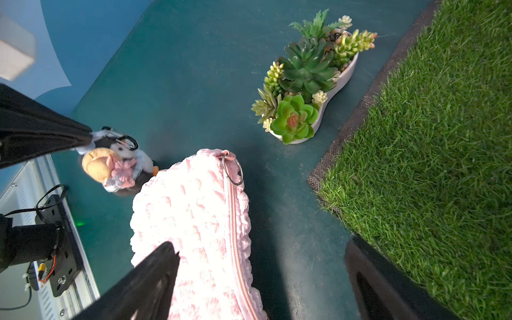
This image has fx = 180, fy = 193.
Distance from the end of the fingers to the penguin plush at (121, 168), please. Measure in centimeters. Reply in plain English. From the fingertips, the distance to the penguin plush at (121, 168) comes to 22.4 centimeters.
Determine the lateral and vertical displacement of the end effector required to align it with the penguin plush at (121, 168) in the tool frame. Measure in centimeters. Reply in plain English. The alignment correction needed for the penguin plush at (121, 168) in the gripper's own frame is 17.5 centimeters left and 3.3 centimeters down.
